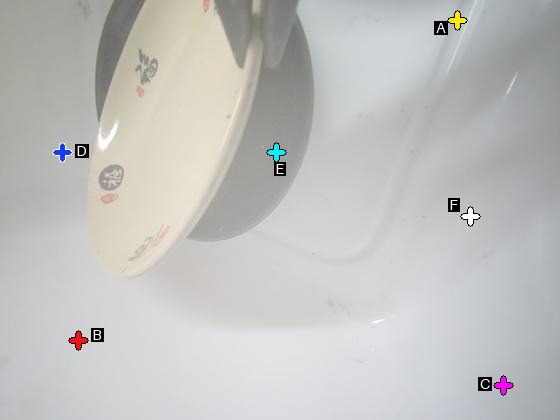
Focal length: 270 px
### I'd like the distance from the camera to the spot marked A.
128 mm

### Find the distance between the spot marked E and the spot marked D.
176 mm

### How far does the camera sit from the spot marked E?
138 mm

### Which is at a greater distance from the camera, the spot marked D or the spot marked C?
The spot marked D

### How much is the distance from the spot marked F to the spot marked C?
68 mm

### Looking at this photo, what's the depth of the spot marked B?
123 mm

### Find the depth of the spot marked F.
129 mm

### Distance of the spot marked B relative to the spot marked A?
220 mm

